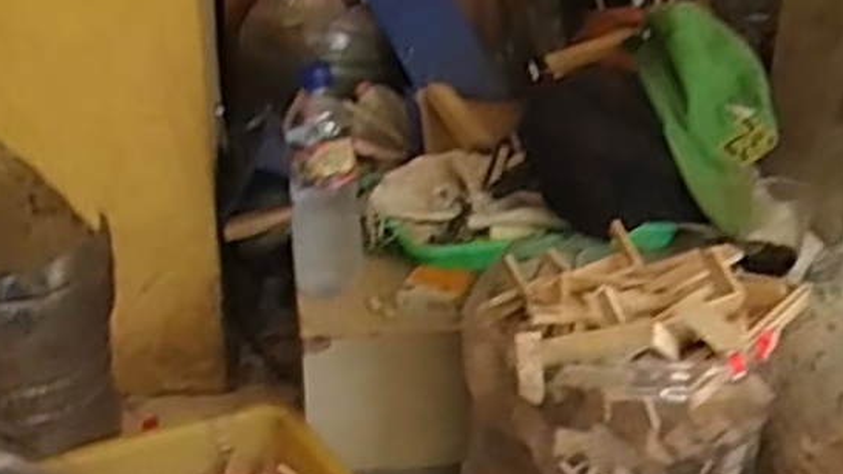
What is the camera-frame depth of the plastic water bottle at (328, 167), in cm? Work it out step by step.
Edges: (319, 62), (331, 296)
Real span parallel to the image plane ≈ 22.4 cm
Span in the image = sqrt((331 - 319)^2 + (296 - 62)^2) = 234 px
Focal length ≈ 990 px
Distance from the camera = focal length * real span / span in the image = 990 * 22.4 / 234 = 94.8 cm
